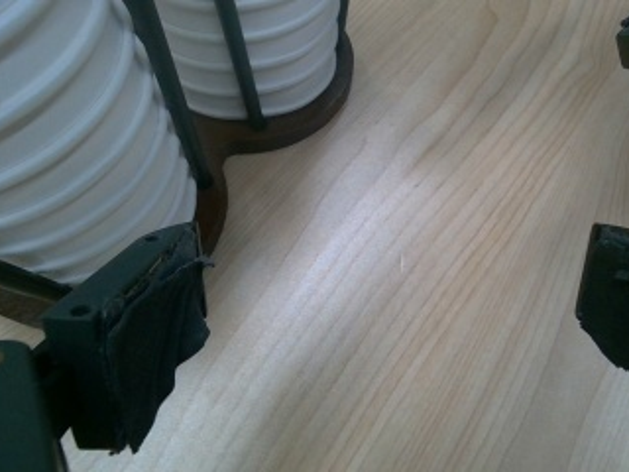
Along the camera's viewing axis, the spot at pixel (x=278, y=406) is 16 centimetres out.
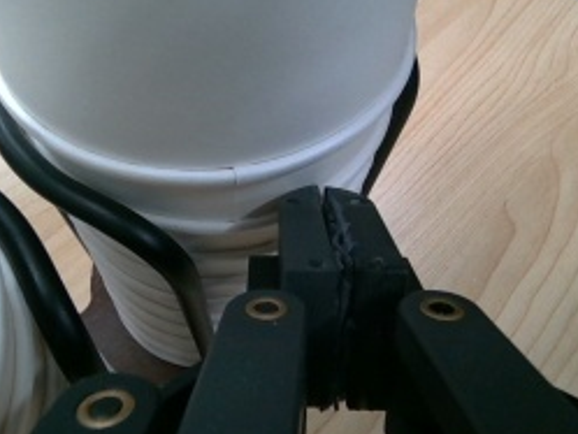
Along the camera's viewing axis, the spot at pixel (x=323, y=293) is 8 centimetres out.
